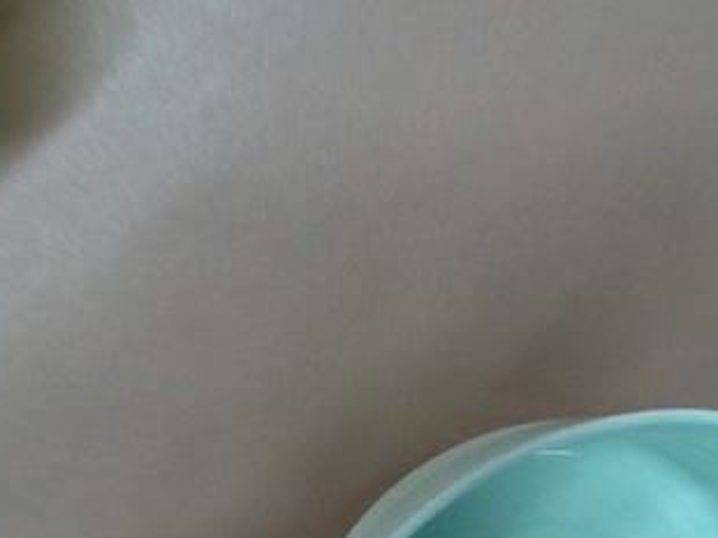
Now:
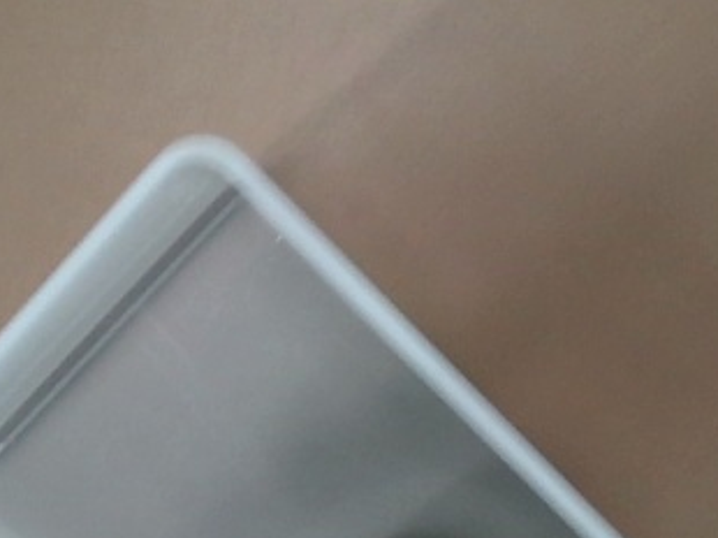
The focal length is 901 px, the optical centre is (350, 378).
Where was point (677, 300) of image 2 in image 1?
out of view
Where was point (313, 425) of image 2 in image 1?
out of view
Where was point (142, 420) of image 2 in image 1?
out of view
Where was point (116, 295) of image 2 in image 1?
out of view
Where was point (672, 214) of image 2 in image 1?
out of view
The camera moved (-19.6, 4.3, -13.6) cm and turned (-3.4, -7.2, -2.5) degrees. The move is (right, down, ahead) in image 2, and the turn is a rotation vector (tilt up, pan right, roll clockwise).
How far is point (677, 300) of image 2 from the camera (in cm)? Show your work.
Same point in image 1: out of view, so can't triangulate
Depth ≈ 34.1 cm
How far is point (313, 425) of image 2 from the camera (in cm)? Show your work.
Same point in image 1: out of view, so can't triangulate
Depth ≈ 35.5 cm
